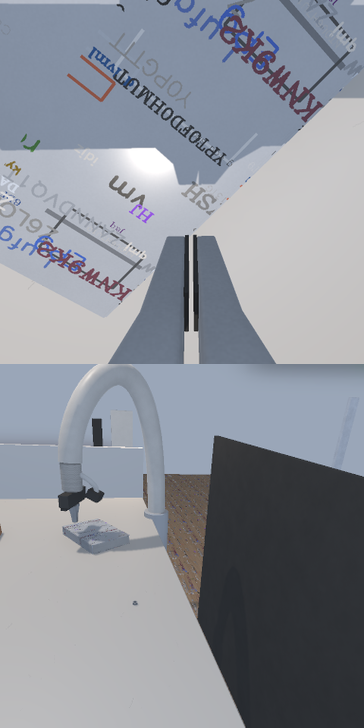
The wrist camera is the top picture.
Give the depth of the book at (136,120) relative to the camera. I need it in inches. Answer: ~4.1 inches
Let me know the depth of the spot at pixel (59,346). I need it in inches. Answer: ~7.4 inches
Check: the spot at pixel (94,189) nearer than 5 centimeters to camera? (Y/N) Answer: N
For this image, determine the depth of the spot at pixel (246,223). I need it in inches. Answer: ~6.0 inches
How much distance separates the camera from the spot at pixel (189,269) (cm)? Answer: ~16.5 centimeters
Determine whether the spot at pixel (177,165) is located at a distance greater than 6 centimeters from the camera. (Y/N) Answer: Y
